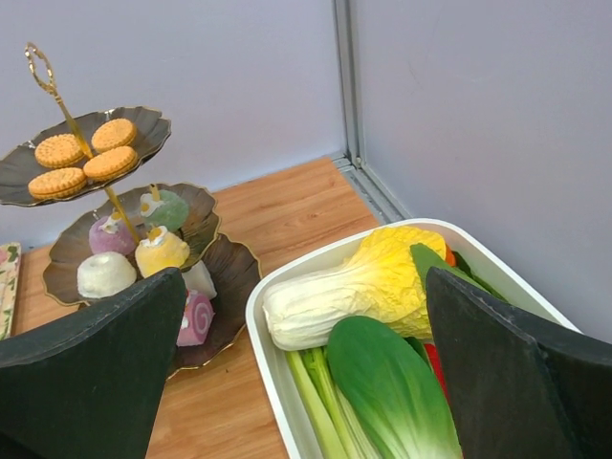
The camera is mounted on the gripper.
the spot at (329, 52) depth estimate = 0.70 m
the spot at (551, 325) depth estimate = 0.09 m
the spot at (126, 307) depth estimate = 0.10 m
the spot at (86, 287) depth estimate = 0.41 m
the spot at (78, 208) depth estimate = 0.72 m
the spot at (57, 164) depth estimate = 0.40 m
